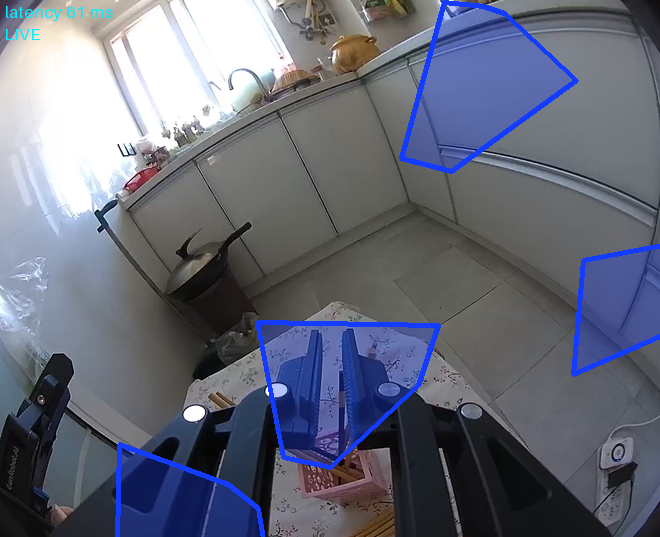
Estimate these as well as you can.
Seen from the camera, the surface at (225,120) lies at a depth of 1.394 meters.
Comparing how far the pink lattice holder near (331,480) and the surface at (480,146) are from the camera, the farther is the surface at (480,146).
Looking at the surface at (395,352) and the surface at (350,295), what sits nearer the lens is the surface at (395,352).
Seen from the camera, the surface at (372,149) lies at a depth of 1.131 meters.
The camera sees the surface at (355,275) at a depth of 1.140 meters.
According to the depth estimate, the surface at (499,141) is 0.515 meters from the camera.
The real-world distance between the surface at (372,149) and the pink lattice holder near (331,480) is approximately 1.212 meters.
